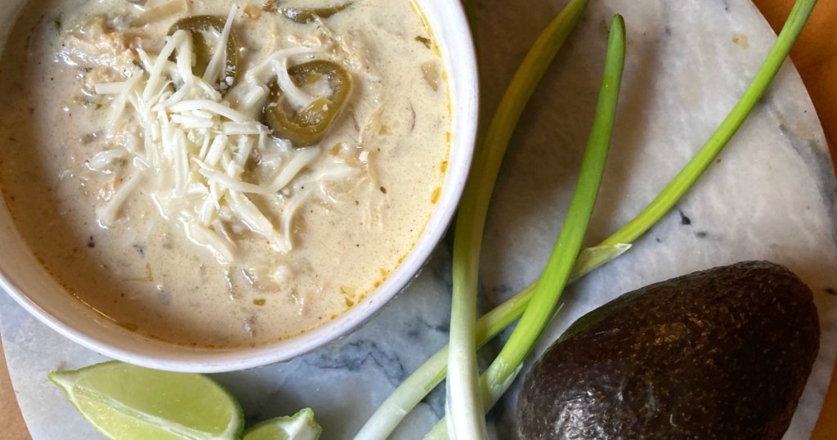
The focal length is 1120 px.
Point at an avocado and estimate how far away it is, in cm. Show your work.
Pixel: (681, 362)
Edge pixels: (517, 405), (818, 325)
Apparent span = sqrt((818 - 517)^2 + (405 - 325)^2) = 311 px
Real span: about 9.3 cm
Distance = focal length * real span / apparent span = 1120 * 9.3 / 311 = 33.5 cm
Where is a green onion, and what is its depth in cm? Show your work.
Pixel: (562, 246)
Edge pixels: (472, 437), (623, 22)
Apparent span = sqrt((623 - 472)^2 + (437 - 22)^2) = 442 px
Real span: about 14.3 cm
Distance = focal length * real span / apparent span = 1120 * 14.3 / 442 = 36.2 cm
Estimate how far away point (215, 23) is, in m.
0.35
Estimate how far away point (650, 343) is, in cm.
33.5
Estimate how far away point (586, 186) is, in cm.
36.4
